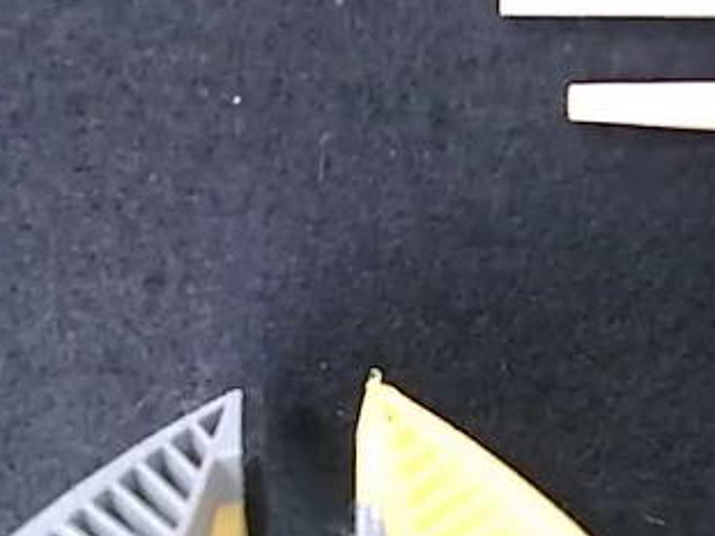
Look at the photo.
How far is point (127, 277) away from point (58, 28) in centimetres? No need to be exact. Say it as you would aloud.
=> three centimetres
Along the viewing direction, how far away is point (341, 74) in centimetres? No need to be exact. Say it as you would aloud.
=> twelve centimetres
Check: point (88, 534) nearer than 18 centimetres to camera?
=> yes
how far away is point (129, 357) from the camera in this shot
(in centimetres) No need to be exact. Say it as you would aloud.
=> twelve centimetres
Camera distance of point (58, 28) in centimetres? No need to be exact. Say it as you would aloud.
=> twelve centimetres
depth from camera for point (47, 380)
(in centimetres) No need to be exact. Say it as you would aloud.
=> thirteen centimetres
